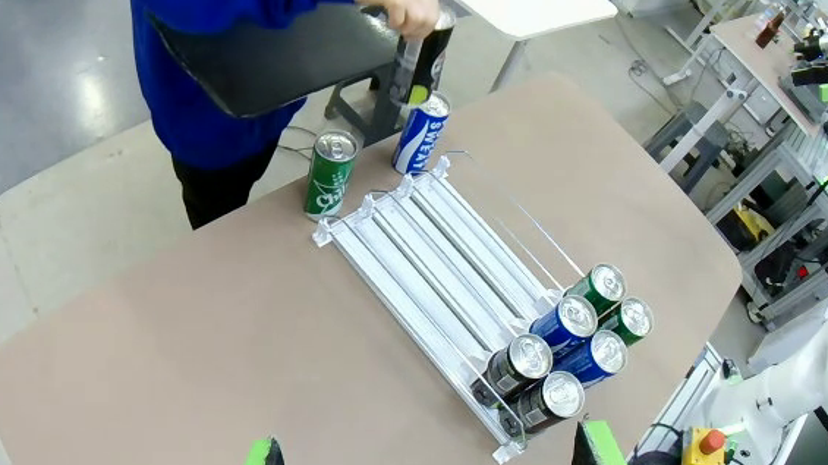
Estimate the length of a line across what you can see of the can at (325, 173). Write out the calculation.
Actual size ~ 5.1 cm
Opposite edges: (309, 169), (348, 181)
Size in pixels = sqrt((348 - 309)**2 + (181 - 169)**2) = 41 px
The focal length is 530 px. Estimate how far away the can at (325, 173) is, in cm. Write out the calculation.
Depth = focal length * actual size / size in pixels = 530 * 5.1 / 41 = 65.9 cm
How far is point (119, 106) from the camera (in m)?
1.79
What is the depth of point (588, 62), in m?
2.78
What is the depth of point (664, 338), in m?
0.78
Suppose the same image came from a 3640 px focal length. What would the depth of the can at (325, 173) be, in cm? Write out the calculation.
Depth = focal length * actual size / size in pixels = 3640 * 5.1 / 41 = 452.8 cm
